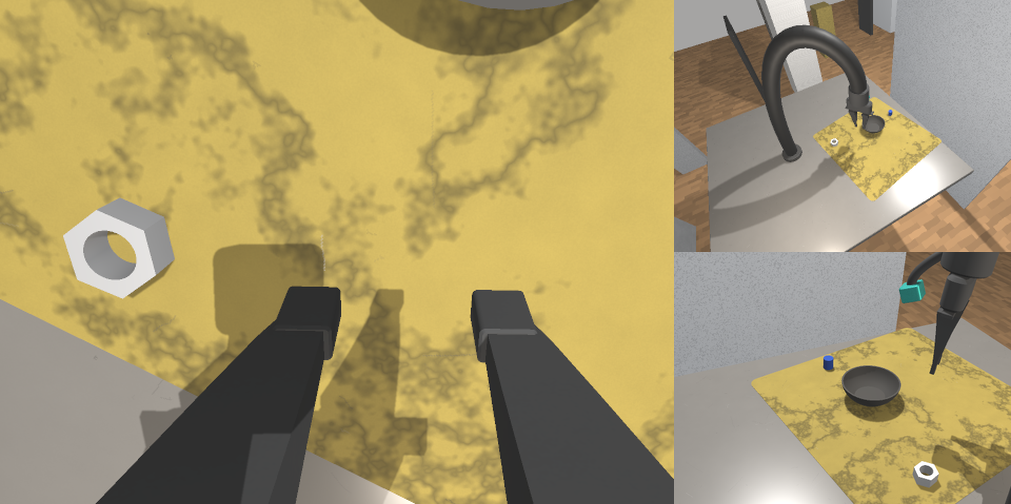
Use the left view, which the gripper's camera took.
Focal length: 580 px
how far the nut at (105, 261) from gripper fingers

Approximately 173 mm.

